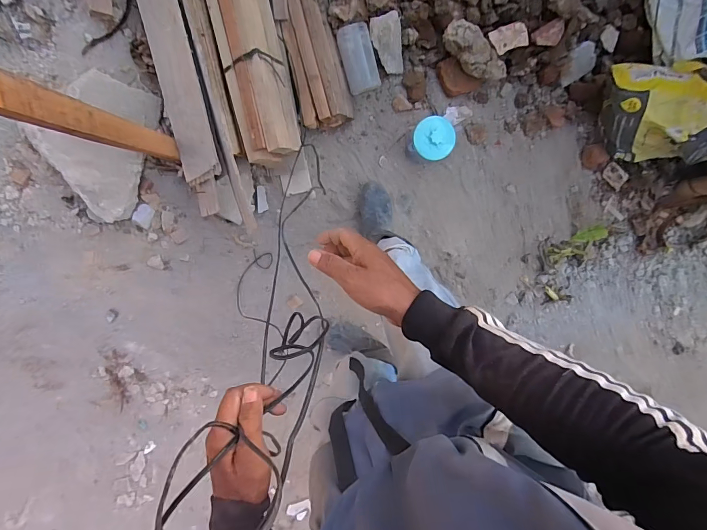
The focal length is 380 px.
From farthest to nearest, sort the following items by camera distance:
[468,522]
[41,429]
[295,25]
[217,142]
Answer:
[41,429]
[295,25]
[217,142]
[468,522]

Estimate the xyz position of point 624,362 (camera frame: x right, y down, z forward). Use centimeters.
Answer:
(96.8, 34.9, 136.2)

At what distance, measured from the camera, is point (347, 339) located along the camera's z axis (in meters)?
1.23

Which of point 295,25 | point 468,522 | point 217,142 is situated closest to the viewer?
point 468,522

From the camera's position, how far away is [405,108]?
1.20 m

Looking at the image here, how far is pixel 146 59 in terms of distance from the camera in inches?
44.00

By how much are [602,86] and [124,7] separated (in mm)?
1472

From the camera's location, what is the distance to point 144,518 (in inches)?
51.40

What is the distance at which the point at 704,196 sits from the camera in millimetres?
1232

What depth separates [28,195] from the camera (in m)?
1.15

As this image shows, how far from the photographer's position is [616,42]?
3.943 feet

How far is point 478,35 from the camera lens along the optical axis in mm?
1058

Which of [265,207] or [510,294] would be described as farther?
[510,294]

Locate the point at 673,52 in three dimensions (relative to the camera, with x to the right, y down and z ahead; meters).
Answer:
(0.945, -0.629, 1.126)

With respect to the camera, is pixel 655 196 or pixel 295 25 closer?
pixel 295 25

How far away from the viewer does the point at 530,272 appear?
52.54 inches

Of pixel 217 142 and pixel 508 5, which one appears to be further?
pixel 508 5

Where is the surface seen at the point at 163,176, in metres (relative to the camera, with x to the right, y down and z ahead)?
(-0.586, -0.273, 1.180)

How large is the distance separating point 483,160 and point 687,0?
664mm

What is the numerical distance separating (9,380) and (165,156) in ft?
2.92

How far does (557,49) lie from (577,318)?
89.2 centimetres

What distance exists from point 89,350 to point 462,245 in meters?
1.24

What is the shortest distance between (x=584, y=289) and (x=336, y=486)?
1255mm
